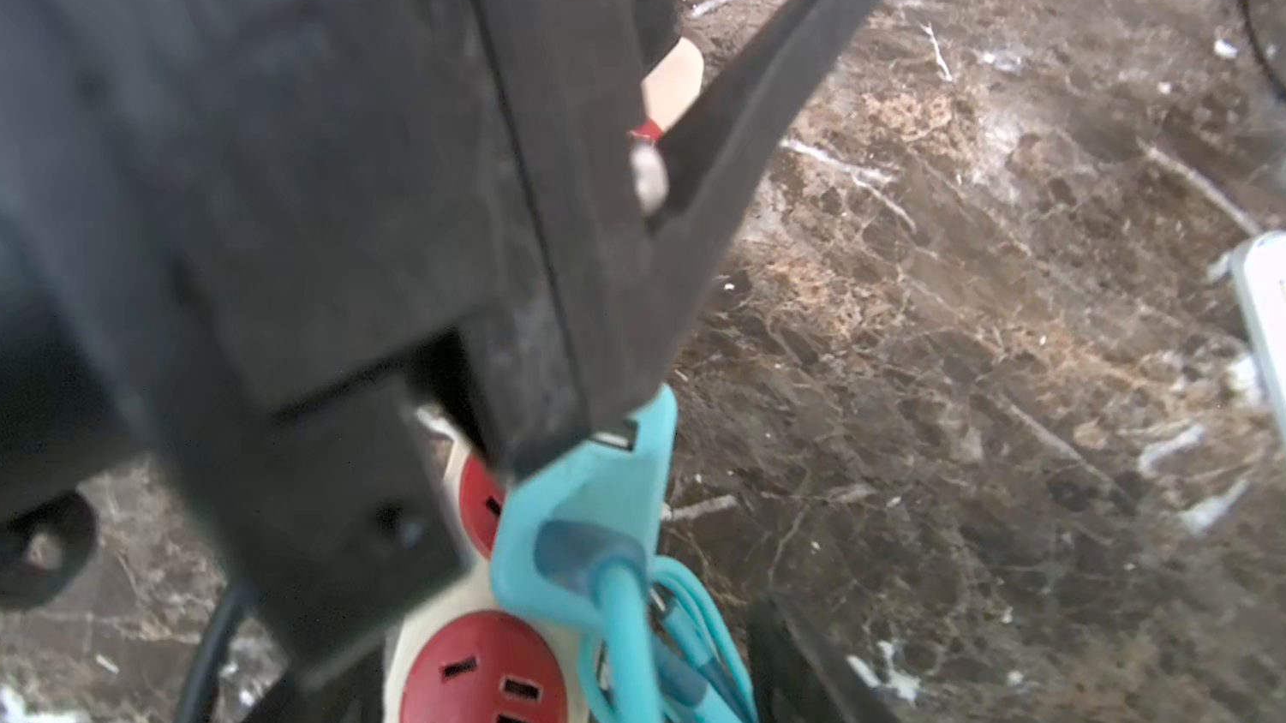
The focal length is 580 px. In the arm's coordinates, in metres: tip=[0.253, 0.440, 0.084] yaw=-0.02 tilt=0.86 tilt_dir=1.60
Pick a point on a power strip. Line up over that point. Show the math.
Power strip: pixel (487, 700)
Where the gripper would land: (583, 593)
Offset right in the image ≈ -0.021 m
Offset up in the image ≈ -0.017 m
Image right, in the arm's axes = (cos(yaw), sin(yaw)) = (cos(-0.02), sin(-0.02)) = (1.000, -0.020)
Image up, in the arm's axes = (-sin(yaw), cos(yaw)) = (0.020, 1.000)
Move = offset right · image right + offset up · image up = -0.021 · (1.000, -0.020) + (-0.017) · (0.020, 1.000) = (-0.021, -0.017) m
Goal = tip + move = (0.253, 0.440) + (-0.021, -0.017) = (0.232, 0.423) m
Length of the move = √((-0.021)² + (-0.017)²) = 0.027 m
Lined up already (within 0.02 m)? 0.027 ≥ 0.02, so no
